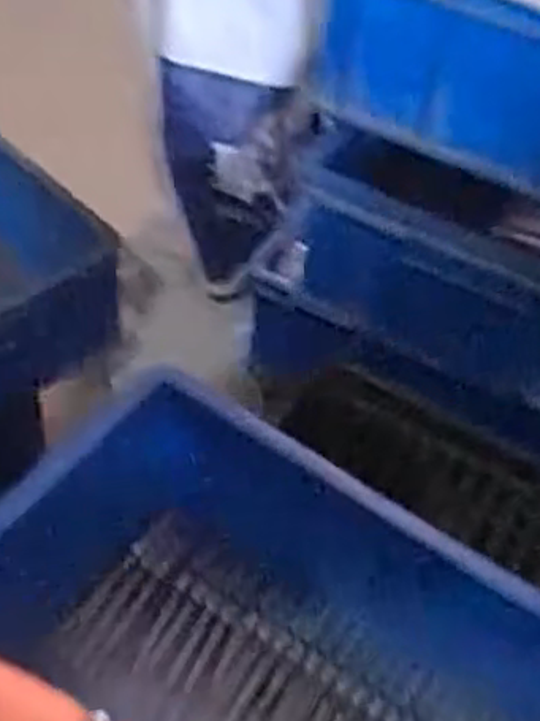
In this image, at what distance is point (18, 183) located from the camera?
3.170 ft

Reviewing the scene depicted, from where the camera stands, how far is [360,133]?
842 millimetres

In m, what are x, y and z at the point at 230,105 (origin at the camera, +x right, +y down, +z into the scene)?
(-0.033, -0.221, 0.881)

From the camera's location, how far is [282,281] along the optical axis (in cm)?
96.1

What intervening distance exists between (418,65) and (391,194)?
0.137 m

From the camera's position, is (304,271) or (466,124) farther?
(304,271)

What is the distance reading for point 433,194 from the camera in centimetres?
85.4

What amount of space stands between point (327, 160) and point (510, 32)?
0.227 metres

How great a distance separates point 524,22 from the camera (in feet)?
2.219

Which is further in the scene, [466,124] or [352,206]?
[352,206]

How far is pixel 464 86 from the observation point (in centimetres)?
75.2

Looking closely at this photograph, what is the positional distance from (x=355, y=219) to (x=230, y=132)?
13.5 cm

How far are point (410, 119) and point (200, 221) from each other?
0.814 feet

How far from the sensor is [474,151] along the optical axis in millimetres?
800

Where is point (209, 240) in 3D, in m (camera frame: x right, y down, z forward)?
(-0.057, -0.116, 0.971)

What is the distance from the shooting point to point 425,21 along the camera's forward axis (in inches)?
28.11

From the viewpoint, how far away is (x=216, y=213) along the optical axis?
95.4 centimetres

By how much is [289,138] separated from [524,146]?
212 millimetres

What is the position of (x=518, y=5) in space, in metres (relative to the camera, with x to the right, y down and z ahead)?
(0.167, -0.236, 0.664)

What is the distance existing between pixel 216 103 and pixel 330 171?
11.5cm
